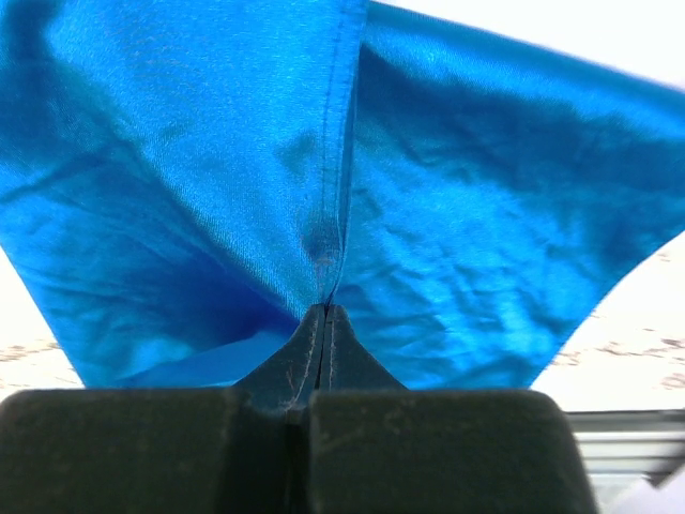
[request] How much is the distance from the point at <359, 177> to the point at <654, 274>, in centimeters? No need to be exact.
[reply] 19 cm
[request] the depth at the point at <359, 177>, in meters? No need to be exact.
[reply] 0.19 m
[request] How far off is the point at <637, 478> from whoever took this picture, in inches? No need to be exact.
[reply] 16 in
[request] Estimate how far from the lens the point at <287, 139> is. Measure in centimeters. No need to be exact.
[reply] 17 cm
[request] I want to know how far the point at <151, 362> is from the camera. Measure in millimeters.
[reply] 238 mm
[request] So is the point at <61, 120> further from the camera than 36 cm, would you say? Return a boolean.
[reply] false
